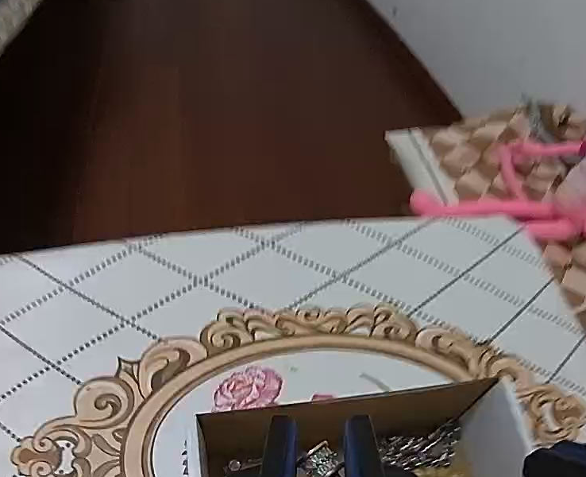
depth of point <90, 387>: 29.2 centimetres
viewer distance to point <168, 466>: 26.5 centimetres
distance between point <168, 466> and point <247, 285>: 14.5 centimetres
